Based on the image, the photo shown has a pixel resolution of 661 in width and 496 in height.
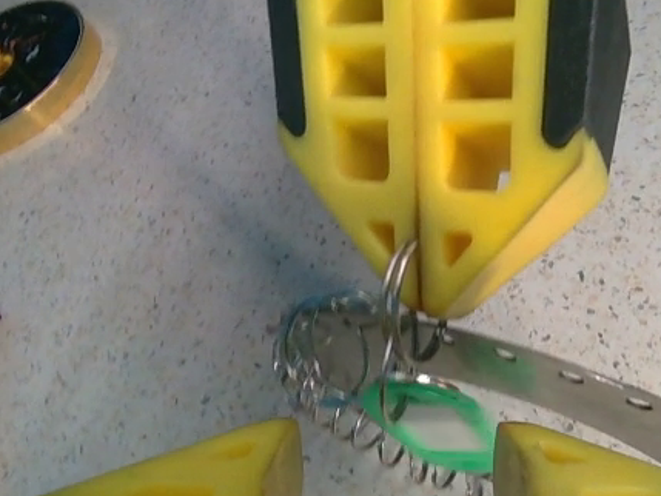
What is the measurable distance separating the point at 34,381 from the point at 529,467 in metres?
0.321

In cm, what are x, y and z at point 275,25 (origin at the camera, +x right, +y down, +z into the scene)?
(-0.9, -3.6, 9.6)

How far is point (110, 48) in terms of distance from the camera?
0.484 m

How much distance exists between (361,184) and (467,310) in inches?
1.12

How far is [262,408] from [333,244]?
0.293 ft

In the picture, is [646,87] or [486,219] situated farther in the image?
[646,87]

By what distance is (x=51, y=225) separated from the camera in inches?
15.63

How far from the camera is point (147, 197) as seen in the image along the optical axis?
1.248 ft

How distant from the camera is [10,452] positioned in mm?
318

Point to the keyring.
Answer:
[620, 398]

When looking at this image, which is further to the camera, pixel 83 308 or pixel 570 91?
pixel 83 308

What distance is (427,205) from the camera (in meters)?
0.092

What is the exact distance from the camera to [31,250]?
0.391 metres

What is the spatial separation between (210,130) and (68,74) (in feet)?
0.454

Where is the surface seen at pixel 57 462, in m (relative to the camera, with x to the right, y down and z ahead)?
(-0.131, 0.104, 0.305)

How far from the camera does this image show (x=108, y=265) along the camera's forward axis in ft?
1.187

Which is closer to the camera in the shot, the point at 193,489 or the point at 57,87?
the point at 193,489

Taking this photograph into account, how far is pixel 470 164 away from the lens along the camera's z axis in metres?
0.096
